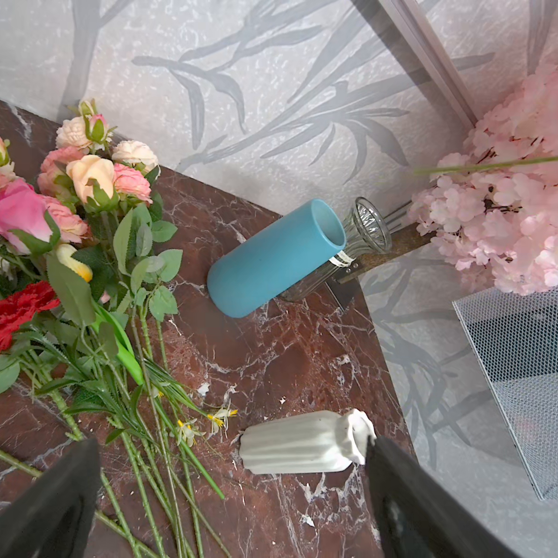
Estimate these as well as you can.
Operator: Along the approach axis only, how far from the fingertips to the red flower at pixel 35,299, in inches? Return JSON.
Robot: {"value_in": 6.6}
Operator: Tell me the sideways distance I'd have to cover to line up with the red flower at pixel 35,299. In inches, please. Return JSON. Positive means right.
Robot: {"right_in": -6.6}
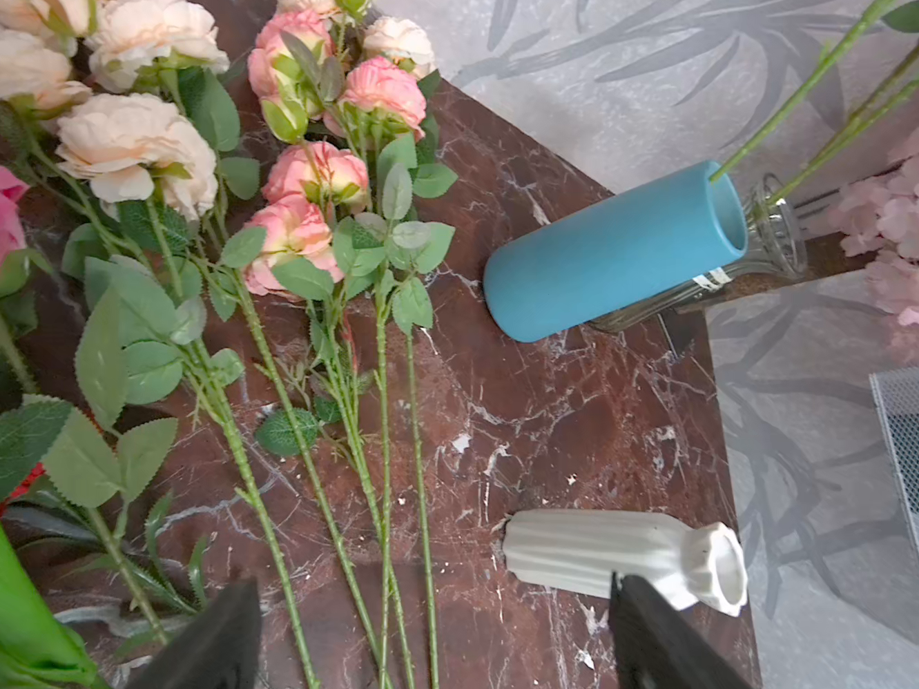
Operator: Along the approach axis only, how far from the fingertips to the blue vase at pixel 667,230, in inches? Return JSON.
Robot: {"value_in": 10.8}
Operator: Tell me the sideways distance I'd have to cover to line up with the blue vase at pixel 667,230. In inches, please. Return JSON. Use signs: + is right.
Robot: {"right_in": 6.6}
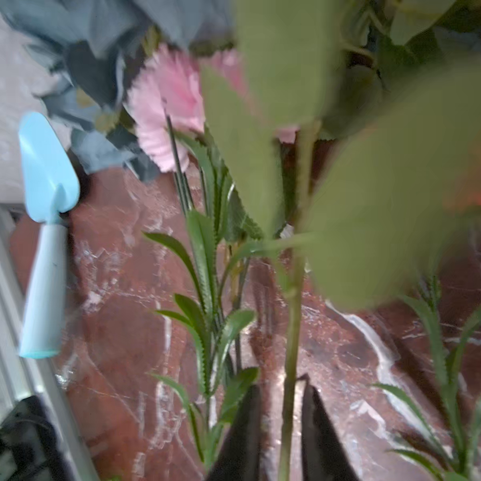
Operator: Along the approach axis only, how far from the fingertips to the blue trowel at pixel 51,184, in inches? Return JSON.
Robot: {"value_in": 7.0}
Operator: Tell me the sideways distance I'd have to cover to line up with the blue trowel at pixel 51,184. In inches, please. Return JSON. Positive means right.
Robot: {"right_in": -8.2}
